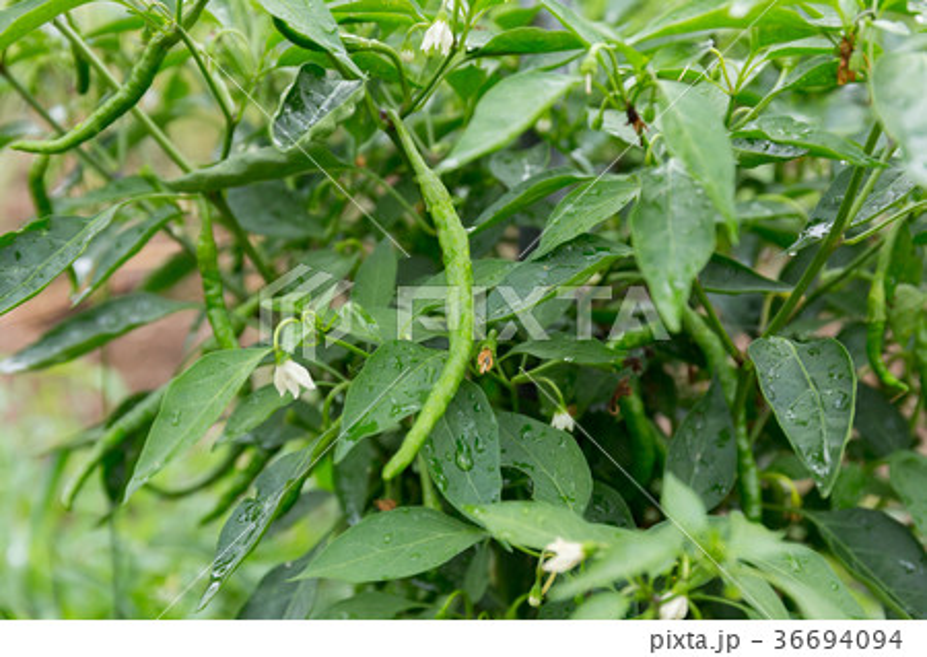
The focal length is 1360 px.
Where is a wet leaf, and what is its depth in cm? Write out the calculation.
Location: (394, 546)
Endpoints: (303, 573), (478, 530)
Size in pixels = sqrt((478 - 303)^2 + (573 - 530)^2) = 180 px
True size: about 6.5 cm
Distance from the camera = focal length * true size / size in pixels = 1360 * 6.5 / 180 = 49.1 cm
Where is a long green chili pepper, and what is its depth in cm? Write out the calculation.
Location: (462, 301)
Endpoints: (396, 474), (400, 120)
Size in pixels = sqrt((400 - 396)^2 + (474 - 120)^2) = 354 px
True size: about 12.9 cm
Distance from the camera = focal length * true size / size in pixels = 1360 * 12.9 / 354 = 49.6 cm
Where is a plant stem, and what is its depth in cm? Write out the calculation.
Location: (827, 244)
Endpoints: (765, 336), (880, 128)
Size in pixels = sqrt((880 - 765)^2 + (336 - 128)^2) = 238 px
True size: about 9.0 cm
Distance from the camera = focal length * true size / size in pixels = 1360 * 9.0 / 238 = 51.4 cm
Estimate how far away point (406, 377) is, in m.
0.491
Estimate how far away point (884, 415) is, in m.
0.649
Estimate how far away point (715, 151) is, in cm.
41.4
